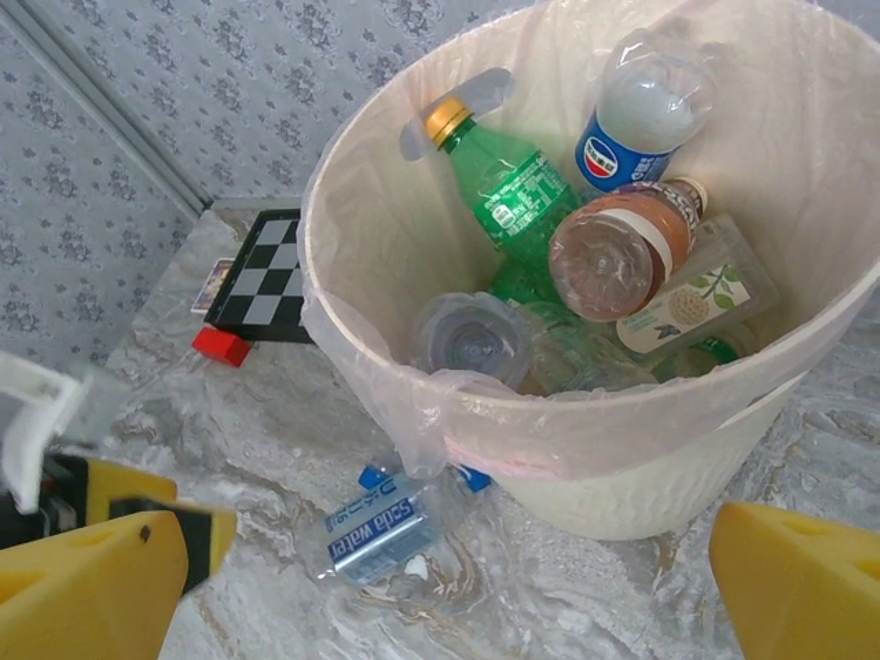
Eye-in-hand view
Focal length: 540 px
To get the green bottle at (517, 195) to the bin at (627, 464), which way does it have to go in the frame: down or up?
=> down
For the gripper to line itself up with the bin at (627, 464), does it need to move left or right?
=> right
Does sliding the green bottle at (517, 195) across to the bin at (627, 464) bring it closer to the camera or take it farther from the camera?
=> closer
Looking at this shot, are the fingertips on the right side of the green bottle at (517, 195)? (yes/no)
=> no
